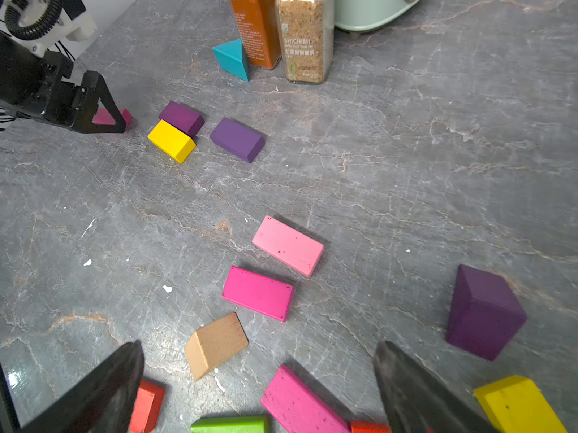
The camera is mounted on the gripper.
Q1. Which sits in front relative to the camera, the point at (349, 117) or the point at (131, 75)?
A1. point at (349, 117)

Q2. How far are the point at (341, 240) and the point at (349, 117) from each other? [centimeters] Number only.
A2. 13.1

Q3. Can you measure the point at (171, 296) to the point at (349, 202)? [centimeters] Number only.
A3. 19.8

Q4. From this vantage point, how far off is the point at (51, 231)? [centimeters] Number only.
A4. 28.4

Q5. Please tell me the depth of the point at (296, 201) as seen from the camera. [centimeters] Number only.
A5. 25.1

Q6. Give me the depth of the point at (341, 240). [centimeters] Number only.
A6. 23.2

